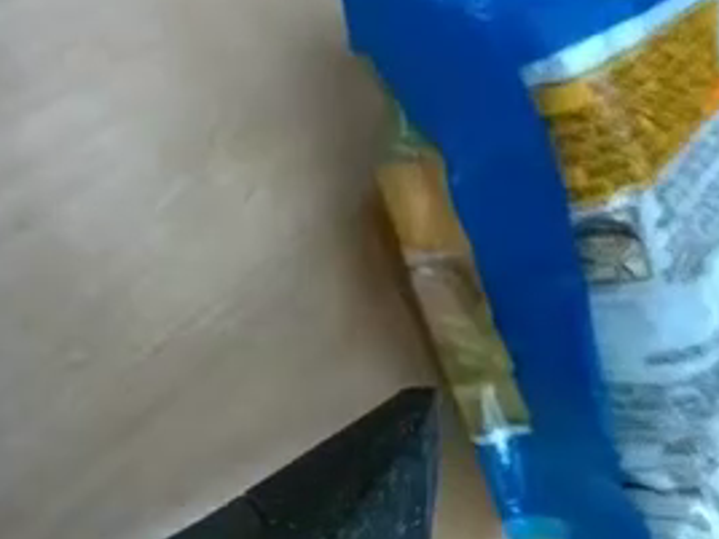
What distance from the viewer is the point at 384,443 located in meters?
0.089

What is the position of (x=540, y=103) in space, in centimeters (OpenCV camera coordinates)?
(2.0, -1.9, 9.6)

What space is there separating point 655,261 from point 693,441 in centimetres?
2.7

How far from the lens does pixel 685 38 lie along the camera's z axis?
0.107 m

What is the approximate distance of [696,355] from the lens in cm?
11.0

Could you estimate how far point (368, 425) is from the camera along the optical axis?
9.3 cm

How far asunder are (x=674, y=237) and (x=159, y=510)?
7.2 centimetres

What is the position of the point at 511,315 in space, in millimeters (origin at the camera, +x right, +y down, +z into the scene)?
(20, 6, 111)

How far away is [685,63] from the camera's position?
0.352ft

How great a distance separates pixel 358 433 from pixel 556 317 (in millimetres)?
32

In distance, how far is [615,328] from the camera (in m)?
0.107

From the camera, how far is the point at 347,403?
0.415ft

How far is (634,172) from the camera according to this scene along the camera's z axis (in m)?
0.099

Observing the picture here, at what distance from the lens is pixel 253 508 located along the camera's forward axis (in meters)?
0.076

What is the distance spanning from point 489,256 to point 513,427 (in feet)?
0.086

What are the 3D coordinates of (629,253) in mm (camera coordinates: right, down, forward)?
(33, -2, 103)

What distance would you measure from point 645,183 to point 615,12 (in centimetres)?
2.0

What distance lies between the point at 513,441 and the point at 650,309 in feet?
0.092
